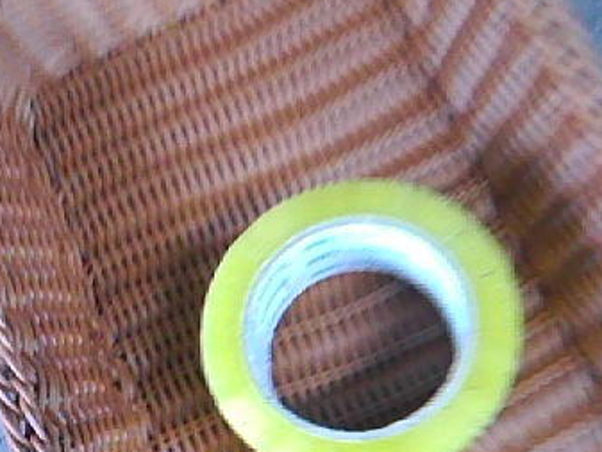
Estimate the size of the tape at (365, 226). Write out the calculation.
Actual size ≈ 11.3 cm
Edges: (249, 445), (476, 218)
Size in pixels = √((476 − 249)² + (445 − 218)²) = 321 px
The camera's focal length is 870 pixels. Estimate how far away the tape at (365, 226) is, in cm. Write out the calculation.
Depth = focal length × actual size ÷ size in pixels = 870 × 11.3 ÷ 321 = 30.6 cm
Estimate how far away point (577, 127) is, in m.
0.307
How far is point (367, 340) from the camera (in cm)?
35.7
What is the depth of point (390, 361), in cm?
35.3
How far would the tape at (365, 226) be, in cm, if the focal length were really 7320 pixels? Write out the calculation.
Depth = focal length × actual size ÷ size in pixels = 7320 × 11.3 ÷ 321 = 257.7 cm
